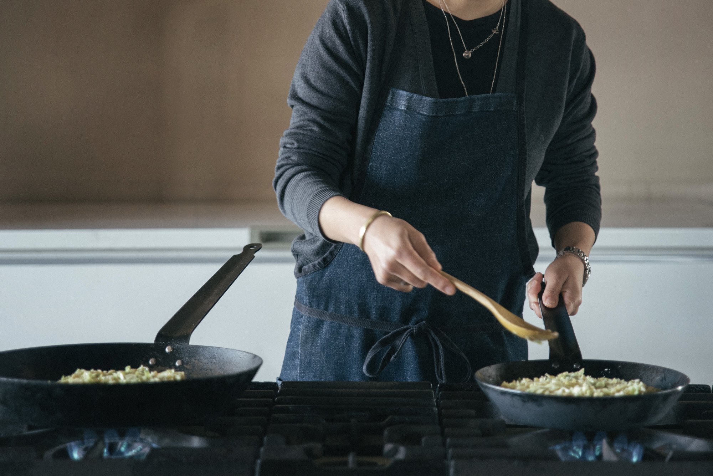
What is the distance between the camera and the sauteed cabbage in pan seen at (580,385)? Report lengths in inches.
49.1 inches
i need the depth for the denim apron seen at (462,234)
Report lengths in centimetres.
160.0 centimetres
